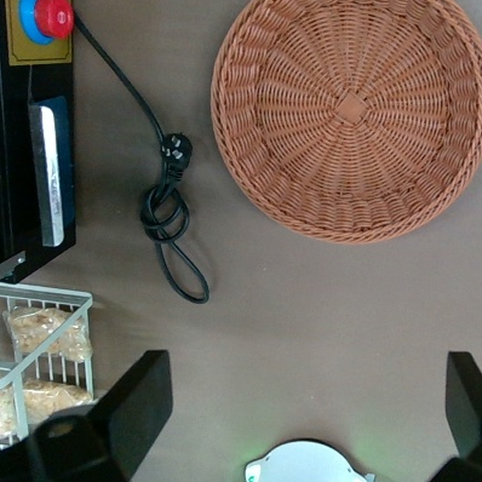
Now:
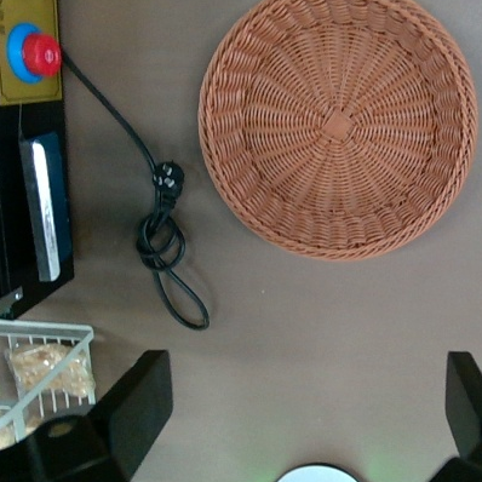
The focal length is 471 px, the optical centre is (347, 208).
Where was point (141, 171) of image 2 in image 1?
[148, 141]
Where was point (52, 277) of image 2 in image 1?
[56, 243]
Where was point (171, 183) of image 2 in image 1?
[179, 155]
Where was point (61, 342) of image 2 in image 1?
[59, 307]
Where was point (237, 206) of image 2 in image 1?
[245, 183]
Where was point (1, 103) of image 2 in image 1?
[12, 63]
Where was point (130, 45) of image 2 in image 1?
[144, 11]
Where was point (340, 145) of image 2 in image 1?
[352, 128]
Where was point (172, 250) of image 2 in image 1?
[176, 222]
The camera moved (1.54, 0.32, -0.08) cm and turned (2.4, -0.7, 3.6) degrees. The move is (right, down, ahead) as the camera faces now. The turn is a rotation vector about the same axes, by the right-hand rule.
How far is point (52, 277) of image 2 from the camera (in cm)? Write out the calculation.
Same point in image 1: (56, 243)
Lens distortion: small
Corrected for the turn = (56, 243) rotated by (-2.4, 0.7, -3.6) degrees = (66, 281)
Disparity in x = 66 − 52 = 14 px
Pixels from centre = 66 − 347 = -281 px
Depth = (focal length × move right − pixels from centre × move ahead) / disparity = (471 × 1.54 − (-281) × (-0.08)) / 14 = (725.34 − 22.48) / 14 = 702.86 / 14 = 50.2 cm
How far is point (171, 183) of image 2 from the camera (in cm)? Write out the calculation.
Same point in image 1: (179, 155)
Lens distortion: small
Corrected for the turn = (179, 155) rotated by (-2.4, 0.7, -3.6) degrees = (184, 185)
Disparity in x = 184 − 171 = 13 px
Pixels from centre = 184 − 347 = -163 px
Depth = (focal length × move right − pixels from centre × move ahead) / disparity = (471 × 1.54 − (-163) × (-0.08)) / 13 = (725.34 − 13.04) / 13 = 712.3 / 13 = 54.8 cm
